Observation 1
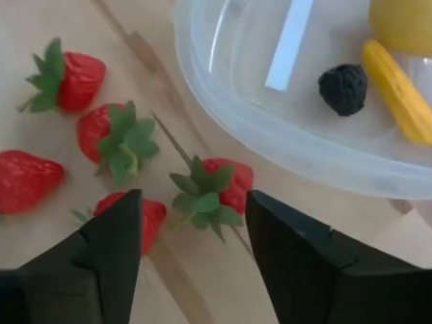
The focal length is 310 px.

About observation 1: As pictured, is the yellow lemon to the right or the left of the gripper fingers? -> Right
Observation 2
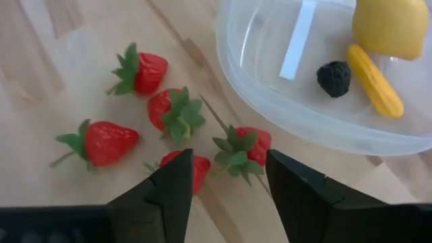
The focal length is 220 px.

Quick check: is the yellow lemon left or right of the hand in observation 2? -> Right
